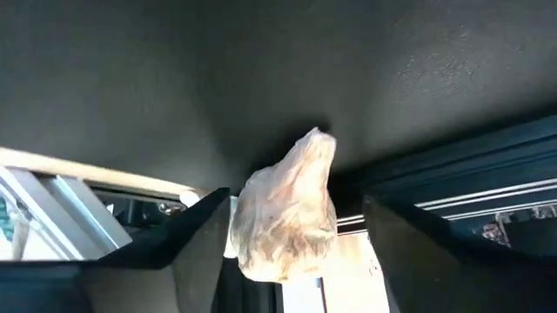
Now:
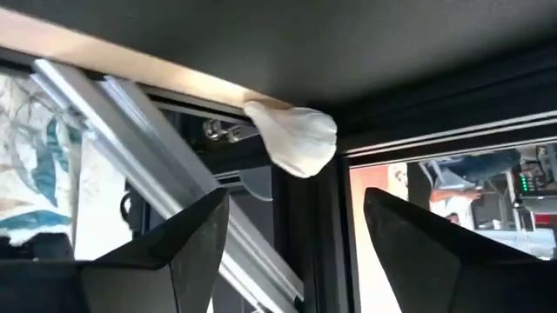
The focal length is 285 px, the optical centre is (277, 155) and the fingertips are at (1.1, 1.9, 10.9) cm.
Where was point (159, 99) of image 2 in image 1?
[104, 190]
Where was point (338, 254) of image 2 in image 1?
out of view
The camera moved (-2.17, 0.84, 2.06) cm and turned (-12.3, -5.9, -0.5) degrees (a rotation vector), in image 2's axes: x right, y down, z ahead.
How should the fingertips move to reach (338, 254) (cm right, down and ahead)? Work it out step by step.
In image 1: out of view, so can't triangulate
Depth ≈ 14.7 cm
Right of the camera = (x - centre x) · depth / focal length = (338 - 277) · 14.7 / 285 = 3.1 cm
Down from the camera = (y - centre y) · depth / focal length = (254 - 155) · 14.7 / 285 = 5.1 cm
From the fingertips = (right, down, depth) - fingertips = (3.1, 5.1, 14.7) - (1.1, 1.9, 10.9) = (2.0, 3.2, 3.8) cm
Between the fingers? no
